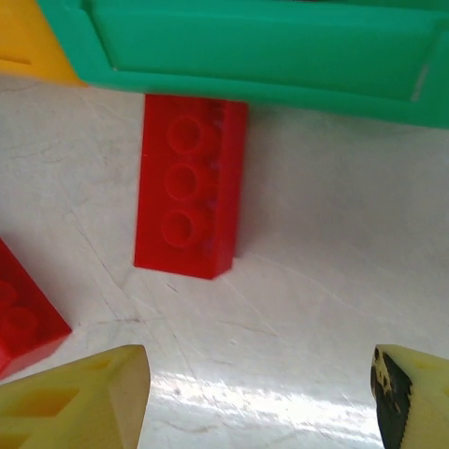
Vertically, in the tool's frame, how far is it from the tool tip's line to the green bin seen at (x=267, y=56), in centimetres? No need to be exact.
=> 7 centimeters up
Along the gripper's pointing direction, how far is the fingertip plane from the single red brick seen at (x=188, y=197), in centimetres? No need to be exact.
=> roughly 5 centimeters
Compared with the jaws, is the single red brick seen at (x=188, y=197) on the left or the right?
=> left
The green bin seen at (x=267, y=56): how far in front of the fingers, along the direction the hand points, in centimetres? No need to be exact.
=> roughly 4 centimeters
